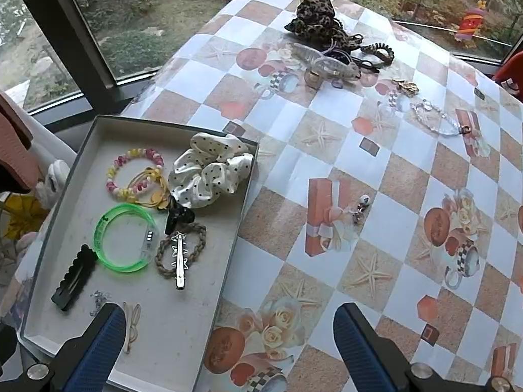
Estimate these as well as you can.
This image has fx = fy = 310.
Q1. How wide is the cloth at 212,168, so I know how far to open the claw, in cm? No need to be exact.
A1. 10 centimeters

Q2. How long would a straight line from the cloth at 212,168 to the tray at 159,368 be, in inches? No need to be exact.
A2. 9 inches

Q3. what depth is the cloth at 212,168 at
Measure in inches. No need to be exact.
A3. 12 inches

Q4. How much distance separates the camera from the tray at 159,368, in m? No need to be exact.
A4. 0.30 meters

